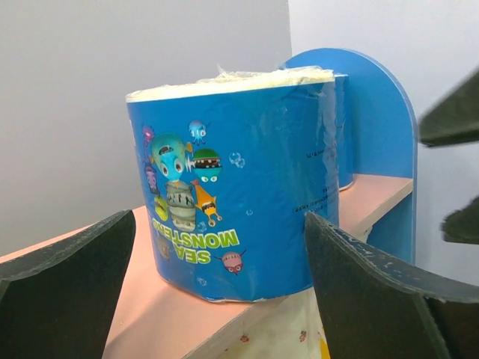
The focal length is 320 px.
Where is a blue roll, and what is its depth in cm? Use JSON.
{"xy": [235, 131], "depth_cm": 13.1}
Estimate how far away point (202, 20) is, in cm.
45.8
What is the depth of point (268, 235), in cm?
14.5
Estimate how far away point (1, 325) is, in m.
0.063
